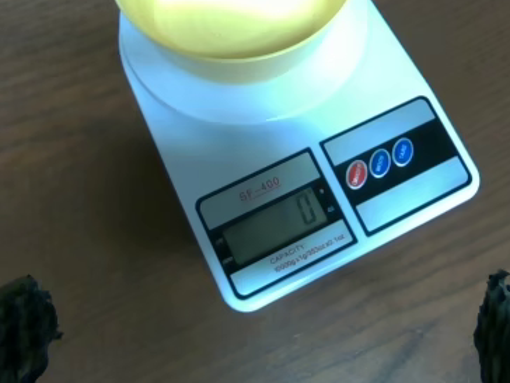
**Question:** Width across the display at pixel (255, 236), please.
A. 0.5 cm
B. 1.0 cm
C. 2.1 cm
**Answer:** C

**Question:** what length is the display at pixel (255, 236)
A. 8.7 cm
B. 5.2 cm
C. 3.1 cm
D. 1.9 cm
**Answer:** B

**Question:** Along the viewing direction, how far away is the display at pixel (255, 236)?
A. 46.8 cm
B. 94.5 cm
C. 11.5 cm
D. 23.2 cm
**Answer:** D

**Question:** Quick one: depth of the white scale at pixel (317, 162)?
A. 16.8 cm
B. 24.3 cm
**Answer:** B

